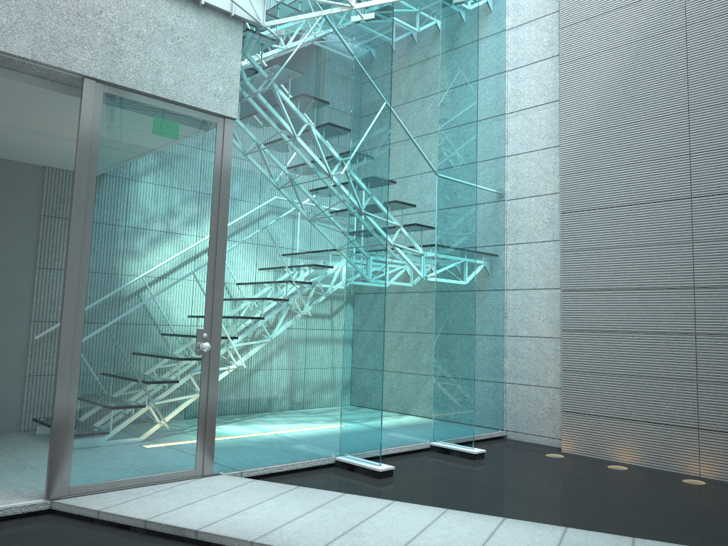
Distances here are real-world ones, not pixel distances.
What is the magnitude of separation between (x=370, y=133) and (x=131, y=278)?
1852 millimetres

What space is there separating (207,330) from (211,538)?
1267 mm

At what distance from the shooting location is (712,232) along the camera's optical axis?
13.8 feet

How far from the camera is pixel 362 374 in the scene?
4.06 metres

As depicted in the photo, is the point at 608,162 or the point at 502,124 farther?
the point at 502,124

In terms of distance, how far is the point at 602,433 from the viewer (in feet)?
15.1

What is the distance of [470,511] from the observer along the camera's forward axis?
317 centimetres

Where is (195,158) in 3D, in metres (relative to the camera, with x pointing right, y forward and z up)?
(-0.95, 3.57, 0.53)

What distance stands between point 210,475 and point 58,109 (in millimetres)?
2214

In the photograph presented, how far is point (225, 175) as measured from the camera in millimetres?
3682

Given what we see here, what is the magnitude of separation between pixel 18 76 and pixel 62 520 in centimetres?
213

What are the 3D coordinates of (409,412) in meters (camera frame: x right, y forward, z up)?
(0.33, 4.62, -1.19)

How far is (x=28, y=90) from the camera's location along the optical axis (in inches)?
128

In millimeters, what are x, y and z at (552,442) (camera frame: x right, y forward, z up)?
(1526, 5095, -1548)

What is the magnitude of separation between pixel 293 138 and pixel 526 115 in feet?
8.22

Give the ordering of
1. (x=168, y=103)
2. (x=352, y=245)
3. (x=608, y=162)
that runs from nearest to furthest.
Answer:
(x=168, y=103) → (x=352, y=245) → (x=608, y=162)

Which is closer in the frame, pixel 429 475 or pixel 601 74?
pixel 429 475

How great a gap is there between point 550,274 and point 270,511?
10.8 feet

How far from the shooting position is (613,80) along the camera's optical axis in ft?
16.0

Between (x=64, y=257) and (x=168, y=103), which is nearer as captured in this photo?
(x=168, y=103)

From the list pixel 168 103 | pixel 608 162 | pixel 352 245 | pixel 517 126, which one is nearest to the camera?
pixel 168 103

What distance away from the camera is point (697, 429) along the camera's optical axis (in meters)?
4.16

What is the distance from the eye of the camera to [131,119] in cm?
332
